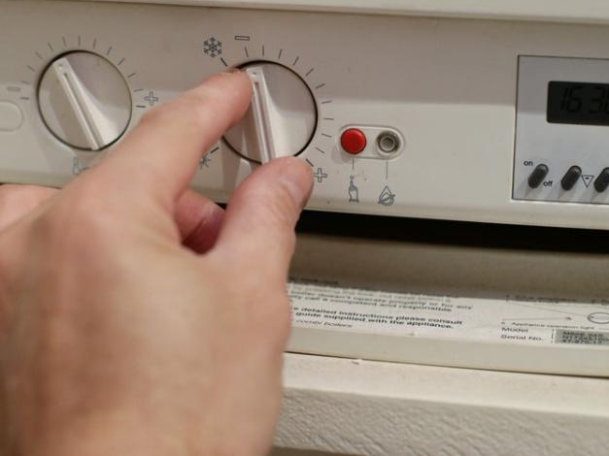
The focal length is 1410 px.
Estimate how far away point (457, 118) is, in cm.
60.0
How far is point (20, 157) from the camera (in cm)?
64.3
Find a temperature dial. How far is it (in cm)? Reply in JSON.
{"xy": [274, 114], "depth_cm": 60.8}
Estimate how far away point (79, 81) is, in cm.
62.3
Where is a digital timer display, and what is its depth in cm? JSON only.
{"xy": [600, 104], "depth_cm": 58.9}
